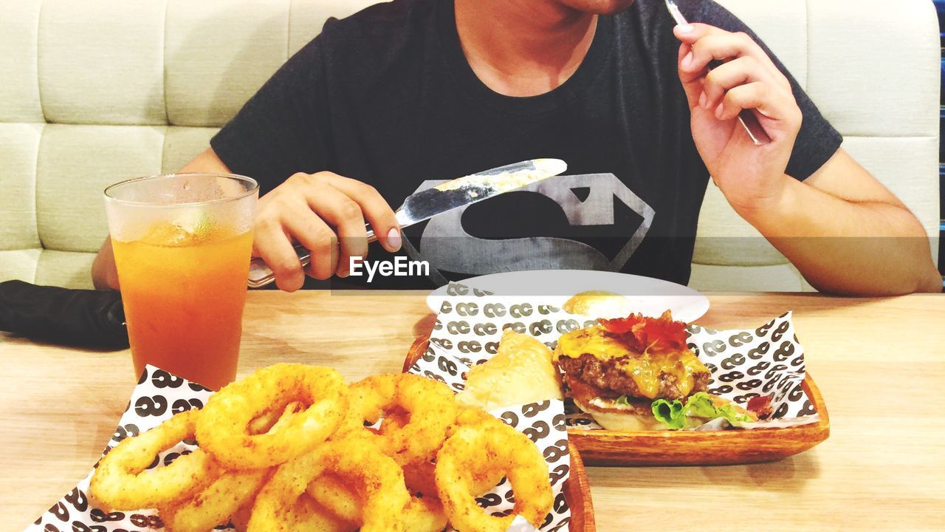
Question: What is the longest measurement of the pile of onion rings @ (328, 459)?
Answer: 0.172m

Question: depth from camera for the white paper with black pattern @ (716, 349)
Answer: 0.545m

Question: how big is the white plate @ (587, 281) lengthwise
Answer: 0.193m

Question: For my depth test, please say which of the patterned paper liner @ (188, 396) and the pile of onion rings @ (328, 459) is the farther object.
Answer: The patterned paper liner

